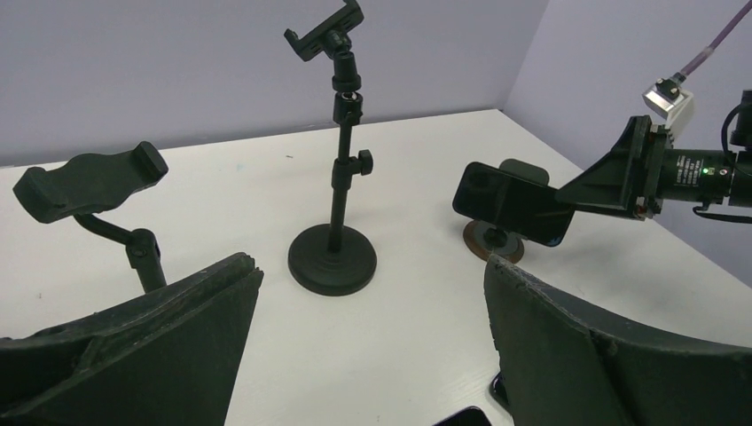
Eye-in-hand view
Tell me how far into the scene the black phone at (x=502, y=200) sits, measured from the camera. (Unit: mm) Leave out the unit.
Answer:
514
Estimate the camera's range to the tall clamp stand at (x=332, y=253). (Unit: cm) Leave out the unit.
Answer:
48.2
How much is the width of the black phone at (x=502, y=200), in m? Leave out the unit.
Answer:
0.071
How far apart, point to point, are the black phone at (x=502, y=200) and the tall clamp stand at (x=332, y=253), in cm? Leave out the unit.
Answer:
23.4
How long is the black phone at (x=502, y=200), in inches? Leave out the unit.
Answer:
5.9
